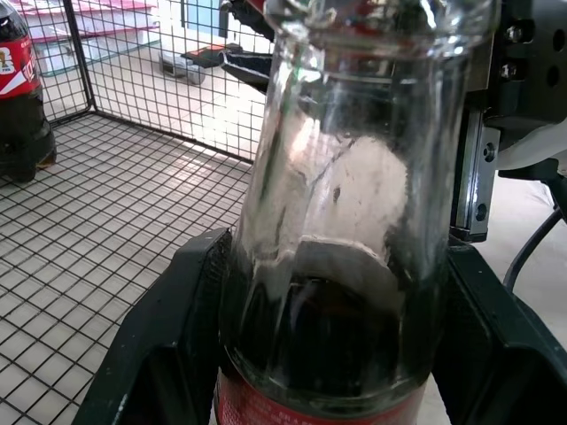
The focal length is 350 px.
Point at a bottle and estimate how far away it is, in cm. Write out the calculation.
Pixel: (27, 135)
Edge pixels: (28, 34), (28, 181)
Span in pixels = 181 - 34 = 147 px
True span ≈ 10.7 cm
Depth = focal length * true span / span in pixels = 350 * 10.7 / 147 = 25.5 cm
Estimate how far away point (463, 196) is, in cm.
10.7
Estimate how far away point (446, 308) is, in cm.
6.9
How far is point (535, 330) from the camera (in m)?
0.060
